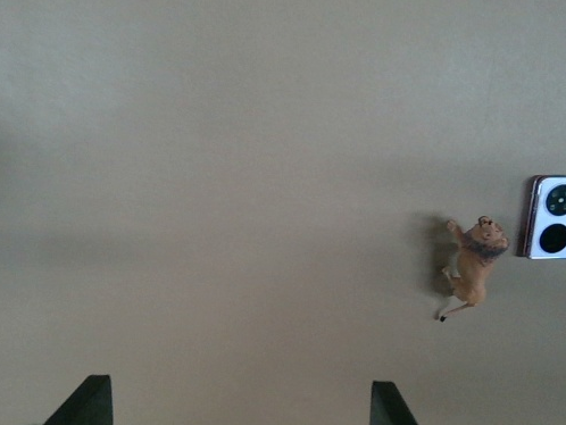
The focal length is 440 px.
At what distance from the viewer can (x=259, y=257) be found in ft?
1.500

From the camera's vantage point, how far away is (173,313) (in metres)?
0.466

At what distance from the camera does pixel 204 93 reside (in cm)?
42.1

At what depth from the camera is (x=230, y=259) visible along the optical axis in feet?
1.497

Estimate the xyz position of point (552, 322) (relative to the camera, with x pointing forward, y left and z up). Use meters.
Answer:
(0.490, -0.301, -0.123)

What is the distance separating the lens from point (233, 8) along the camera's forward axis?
407 mm

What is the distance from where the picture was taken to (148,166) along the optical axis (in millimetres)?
432

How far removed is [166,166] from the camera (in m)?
0.433

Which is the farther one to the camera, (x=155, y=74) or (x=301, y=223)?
(x=301, y=223)

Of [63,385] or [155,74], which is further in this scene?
[63,385]

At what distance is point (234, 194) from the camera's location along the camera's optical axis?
0.442 metres

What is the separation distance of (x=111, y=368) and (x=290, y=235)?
0.250 metres

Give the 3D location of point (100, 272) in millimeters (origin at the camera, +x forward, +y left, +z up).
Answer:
(452, 191, -63)

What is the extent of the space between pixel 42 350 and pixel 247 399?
0.234 meters

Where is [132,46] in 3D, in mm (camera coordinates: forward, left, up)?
(409, 139, 153)

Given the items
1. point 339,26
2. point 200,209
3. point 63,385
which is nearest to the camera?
point 339,26

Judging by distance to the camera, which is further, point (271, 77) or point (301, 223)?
point (301, 223)

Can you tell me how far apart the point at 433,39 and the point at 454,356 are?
13.22 inches

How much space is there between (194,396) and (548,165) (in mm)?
450

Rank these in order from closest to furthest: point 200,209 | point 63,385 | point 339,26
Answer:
point 339,26 → point 200,209 → point 63,385

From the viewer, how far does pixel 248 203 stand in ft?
1.460

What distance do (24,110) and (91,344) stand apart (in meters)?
0.251

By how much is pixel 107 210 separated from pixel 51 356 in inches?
7.15
